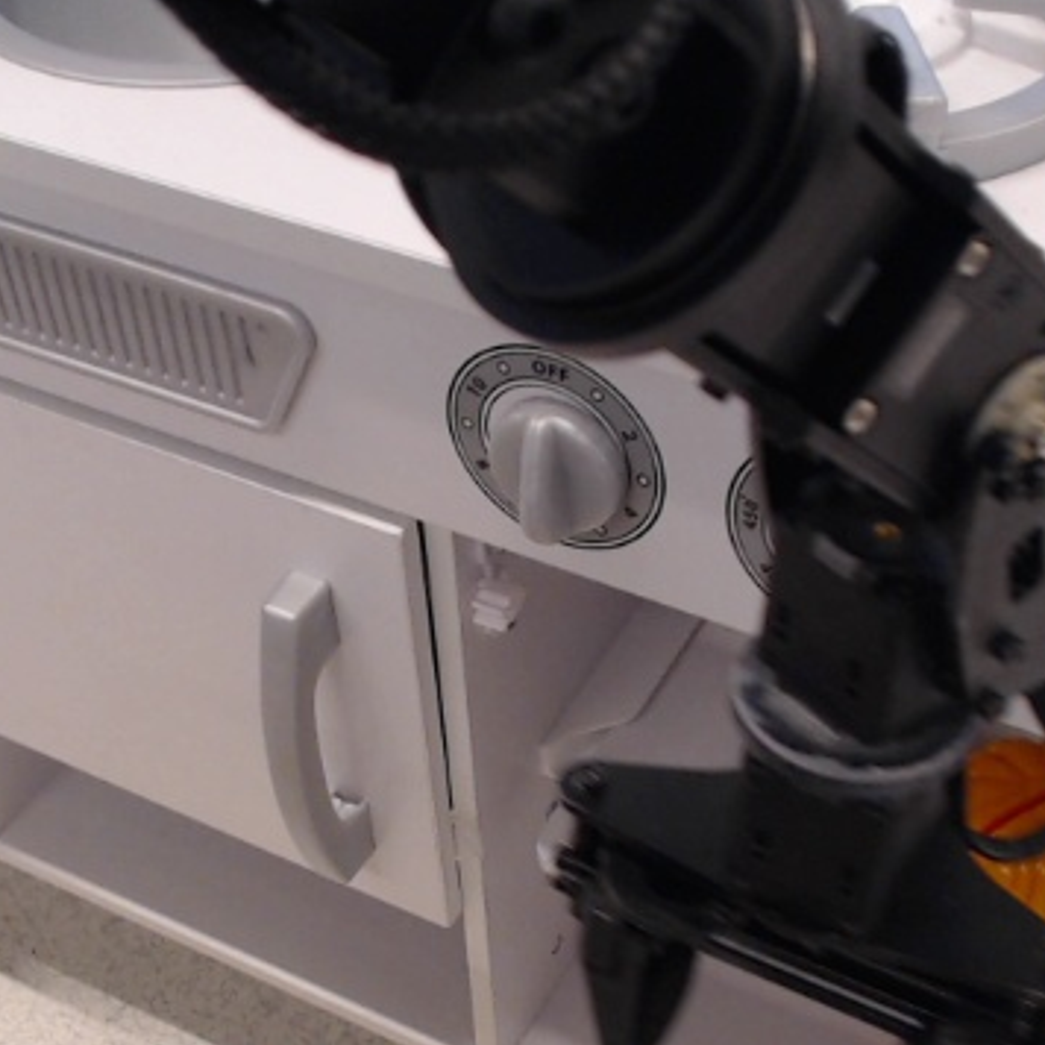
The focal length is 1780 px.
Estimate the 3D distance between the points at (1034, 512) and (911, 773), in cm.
5.0
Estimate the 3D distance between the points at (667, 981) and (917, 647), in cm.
12.1
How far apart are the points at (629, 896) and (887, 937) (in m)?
0.05
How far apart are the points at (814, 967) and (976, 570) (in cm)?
10.8
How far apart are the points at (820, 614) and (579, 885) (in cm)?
9.8
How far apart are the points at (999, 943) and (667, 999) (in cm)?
8.1
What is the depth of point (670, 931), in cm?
34.5
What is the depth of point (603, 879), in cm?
33.9
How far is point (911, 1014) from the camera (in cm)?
32.5
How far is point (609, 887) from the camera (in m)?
0.34
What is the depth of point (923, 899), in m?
0.32
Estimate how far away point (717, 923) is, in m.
0.34
